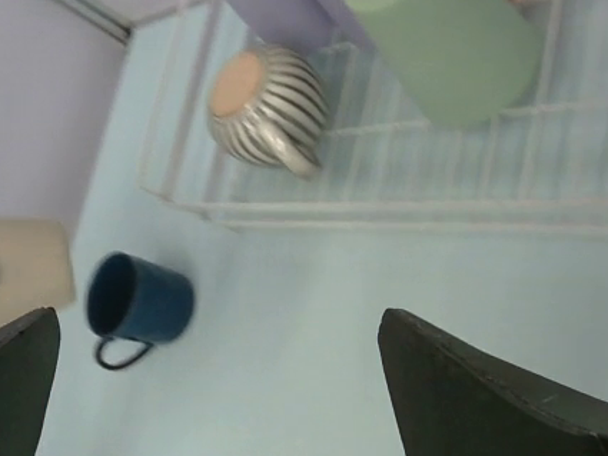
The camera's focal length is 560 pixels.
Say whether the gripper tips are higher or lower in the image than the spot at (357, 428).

Higher

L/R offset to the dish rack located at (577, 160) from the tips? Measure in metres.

Right 0.238 m

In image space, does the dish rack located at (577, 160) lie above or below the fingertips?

Above

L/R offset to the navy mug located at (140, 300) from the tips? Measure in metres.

Left 0.078 m

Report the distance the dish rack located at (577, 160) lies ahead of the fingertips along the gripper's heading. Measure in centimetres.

20.2 cm

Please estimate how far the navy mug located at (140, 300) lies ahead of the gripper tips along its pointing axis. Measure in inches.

9.0 in

